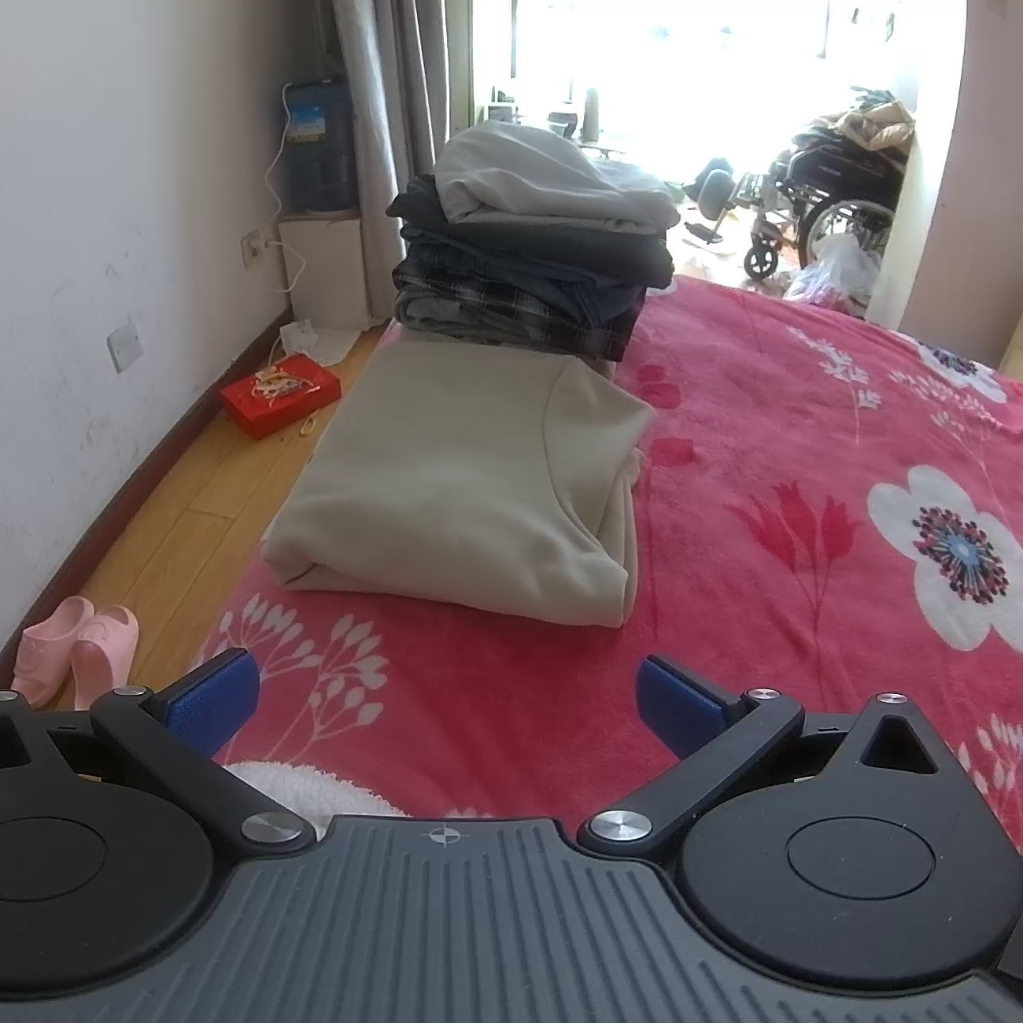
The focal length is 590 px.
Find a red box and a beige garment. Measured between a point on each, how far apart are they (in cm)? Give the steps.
Red box: pixel (289, 389), depth ≈ 129.8 cm
Beige garment: pixel (473, 474), depth ≈ 37.1 cm
Offset in the image plane ≈ 46.4 cm
Depth offset = 129.8 − 37.1 = 92.7 cm
Distance = √(offset in the image plane² + depth offset²) = √(46.4² + 92.7²) = 103.7 cm
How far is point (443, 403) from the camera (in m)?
0.432
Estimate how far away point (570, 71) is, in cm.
209.7
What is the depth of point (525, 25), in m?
1.866
